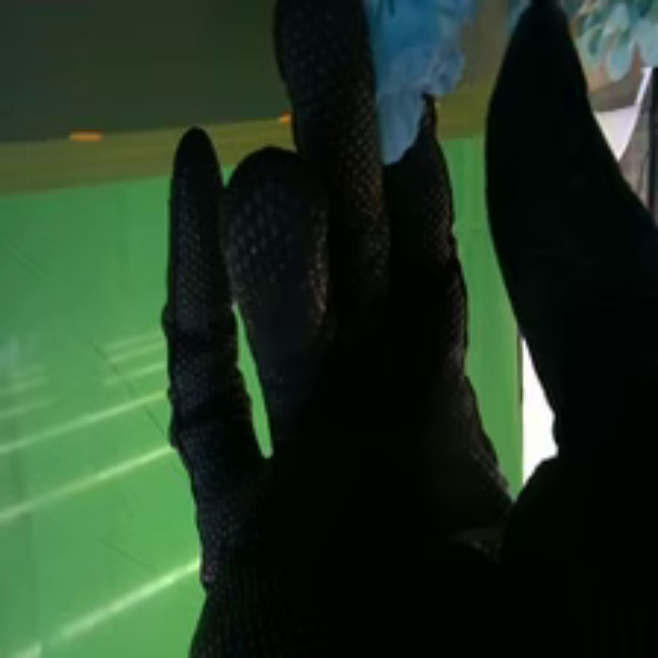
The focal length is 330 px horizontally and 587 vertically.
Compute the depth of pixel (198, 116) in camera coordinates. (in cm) 25.2
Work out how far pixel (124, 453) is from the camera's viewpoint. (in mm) 692
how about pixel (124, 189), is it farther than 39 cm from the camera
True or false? true
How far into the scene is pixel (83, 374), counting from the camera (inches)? 25.8
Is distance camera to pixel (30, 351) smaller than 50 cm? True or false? false
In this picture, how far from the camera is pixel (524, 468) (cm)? 111.8
